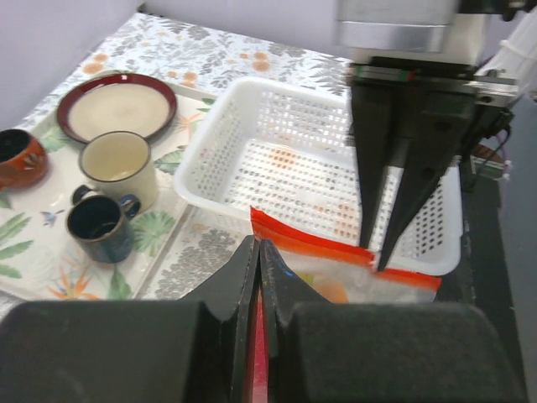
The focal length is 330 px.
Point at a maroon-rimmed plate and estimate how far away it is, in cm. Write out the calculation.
Pixel: (132, 102)
Edge pixels: (57, 110), (176, 104)
Size in pixels = sqrt((176 - 57)^2 + (110 - 104)^2) = 119 px
Actual size: about 20.3 cm
Distance = focal length * actual size / size in pixels = 330 * 20.3 / 119 = 56.3 cm
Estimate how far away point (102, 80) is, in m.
0.621
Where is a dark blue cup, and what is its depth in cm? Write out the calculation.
Pixel: (97, 220)
Edge pixels: (103, 196), (103, 262)
Size in pixels = 262 - 196 = 66 px
Actual size: about 8.4 cm
Distance = focal length * actual size / size in pixels = 330 * 8.4 / 66 = 42.0 cm
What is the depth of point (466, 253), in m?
0.491
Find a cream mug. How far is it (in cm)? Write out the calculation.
Pixel: (116, 163)
Edge pixels: (85, 146), (156, 182)
Size in pixels = sqrt((156 - 85)^2 + (182 - 146)^2) = 80 px
Actual size: about 10.1 cm
Distance = focal length * actual size / size in pixels = 330 * 10.1 / 80 = 41.7 cm
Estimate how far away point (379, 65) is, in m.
0.169
